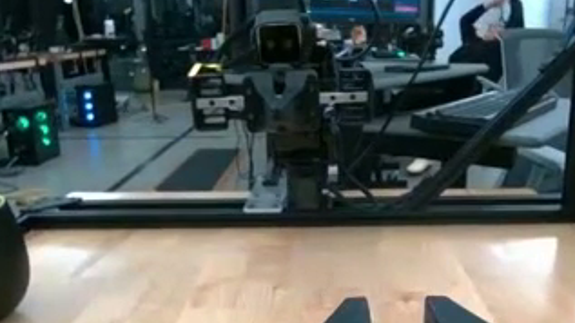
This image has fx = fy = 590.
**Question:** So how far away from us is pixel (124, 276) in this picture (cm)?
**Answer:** 63.4 cm.

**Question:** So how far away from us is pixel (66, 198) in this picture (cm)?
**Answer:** 88.8 cm.

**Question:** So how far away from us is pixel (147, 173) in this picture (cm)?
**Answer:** 460.2 cm.

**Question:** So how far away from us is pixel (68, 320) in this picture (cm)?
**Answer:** 54.1 cm.

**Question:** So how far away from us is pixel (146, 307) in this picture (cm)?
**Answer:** 55.9 cm.

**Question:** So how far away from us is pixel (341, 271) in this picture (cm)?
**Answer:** 62.1 cm.

